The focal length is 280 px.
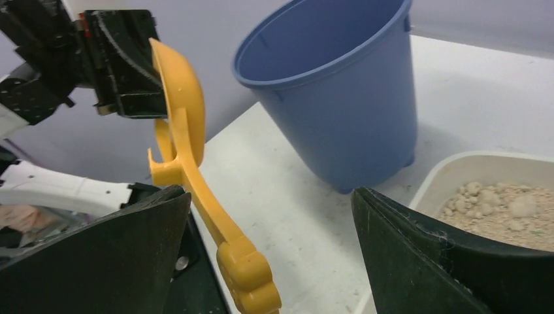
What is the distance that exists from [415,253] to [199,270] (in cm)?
53.1

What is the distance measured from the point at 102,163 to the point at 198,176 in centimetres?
73.7

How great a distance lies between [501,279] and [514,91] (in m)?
0.583

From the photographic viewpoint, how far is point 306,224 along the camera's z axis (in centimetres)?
50.4

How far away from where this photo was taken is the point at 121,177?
2.693 ft

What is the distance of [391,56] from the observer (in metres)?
0.312

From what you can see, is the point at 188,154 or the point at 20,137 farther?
the point at 20,137

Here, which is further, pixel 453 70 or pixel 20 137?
pixel 20 137

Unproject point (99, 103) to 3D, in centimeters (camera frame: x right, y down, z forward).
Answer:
(-17.7, -5.4, 28.3)

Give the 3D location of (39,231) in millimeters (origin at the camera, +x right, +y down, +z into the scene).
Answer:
(-757, 240, 900)

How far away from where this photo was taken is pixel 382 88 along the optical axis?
13.04 inches

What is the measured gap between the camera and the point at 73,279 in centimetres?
6.5

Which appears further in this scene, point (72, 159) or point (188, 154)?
point (72, 159)

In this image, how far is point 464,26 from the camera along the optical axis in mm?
624

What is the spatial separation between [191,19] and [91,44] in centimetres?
50.1

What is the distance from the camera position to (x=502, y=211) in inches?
13.89

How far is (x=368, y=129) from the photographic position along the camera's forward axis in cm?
36.5
